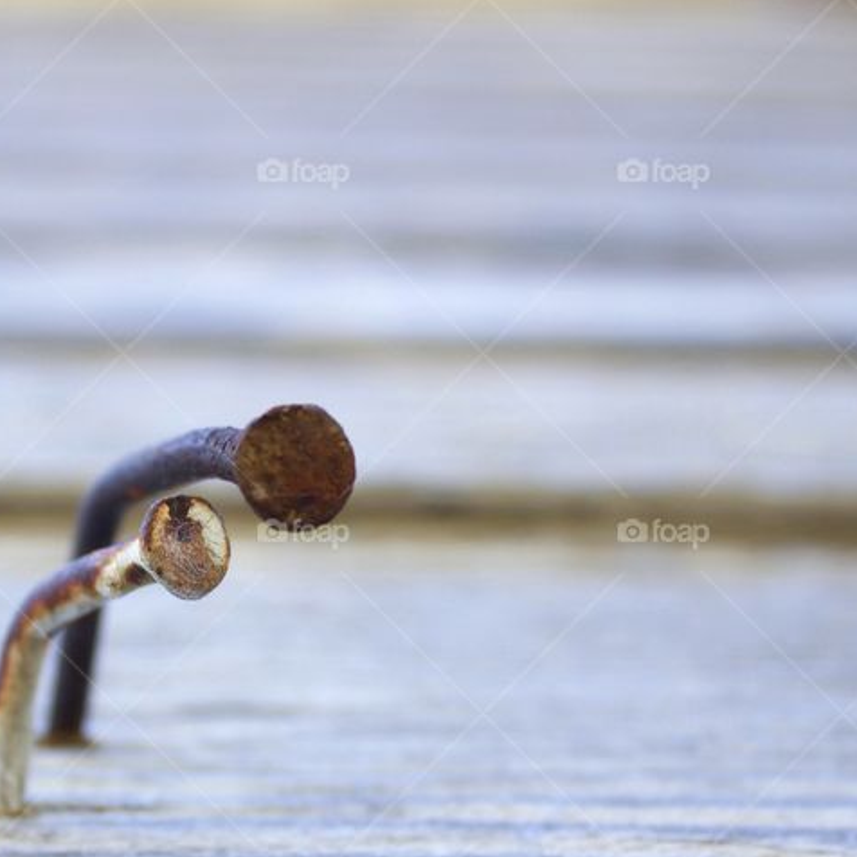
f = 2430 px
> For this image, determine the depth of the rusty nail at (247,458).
Roughly 18.4 centimetres
